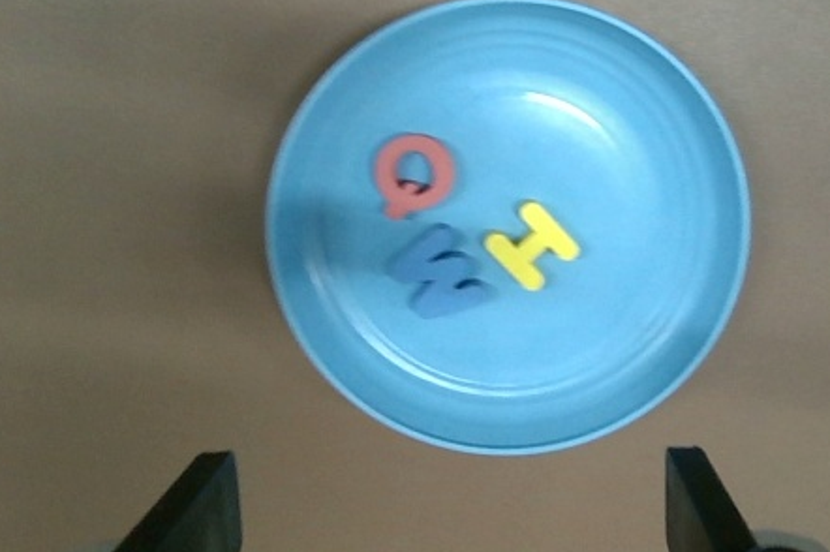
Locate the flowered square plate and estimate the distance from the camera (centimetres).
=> not in view
In the wrist-mounted camera's picture, how far above or below the tool's aim does the blue plate seen at (517,79) appear? Report lengths in centimetres. Just the number. Positive means down.
=> -9.1
